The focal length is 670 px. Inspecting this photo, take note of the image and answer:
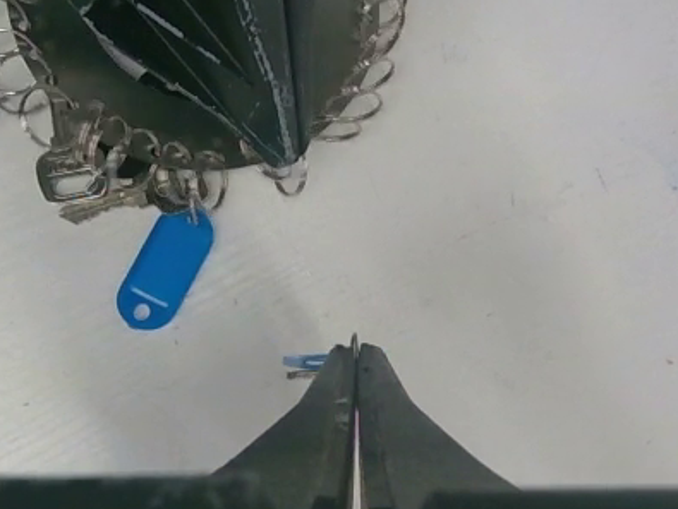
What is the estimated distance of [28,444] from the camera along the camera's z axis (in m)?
0.230

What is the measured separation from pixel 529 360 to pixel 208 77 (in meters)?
0.163

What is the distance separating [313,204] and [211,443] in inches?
3.80

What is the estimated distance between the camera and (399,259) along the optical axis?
26.4 centimetres

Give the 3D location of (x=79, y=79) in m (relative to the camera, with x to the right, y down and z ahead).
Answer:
(-0.093, -0.063, 0.247)

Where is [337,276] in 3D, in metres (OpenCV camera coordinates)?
(0.000, 0.009, 0.258)

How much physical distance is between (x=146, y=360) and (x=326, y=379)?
0.454 feet

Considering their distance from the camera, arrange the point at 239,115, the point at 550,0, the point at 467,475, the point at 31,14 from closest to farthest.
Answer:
1. the point at 467,475
2. the point at 239,115
3. the point at 31,14
4. the point at 550,0

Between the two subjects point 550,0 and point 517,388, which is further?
point 550,0

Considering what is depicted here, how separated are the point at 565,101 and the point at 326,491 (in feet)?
0.835

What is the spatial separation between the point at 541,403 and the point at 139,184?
0.584 ft

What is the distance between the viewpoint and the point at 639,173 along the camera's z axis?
29.0cm

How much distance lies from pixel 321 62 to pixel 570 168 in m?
0.114

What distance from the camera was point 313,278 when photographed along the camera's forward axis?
0.256 metres

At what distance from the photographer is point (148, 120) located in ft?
0.821

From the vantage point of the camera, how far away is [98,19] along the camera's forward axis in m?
0.201

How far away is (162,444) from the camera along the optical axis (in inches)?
9.35

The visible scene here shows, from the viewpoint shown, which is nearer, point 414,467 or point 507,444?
point 414,467

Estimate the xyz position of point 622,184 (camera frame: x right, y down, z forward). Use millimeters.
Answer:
(123, -30, 288)

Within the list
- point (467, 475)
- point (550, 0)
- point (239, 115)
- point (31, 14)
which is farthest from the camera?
point (550, 0)

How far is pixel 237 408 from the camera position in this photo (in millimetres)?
244

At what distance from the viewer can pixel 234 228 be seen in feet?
0.832
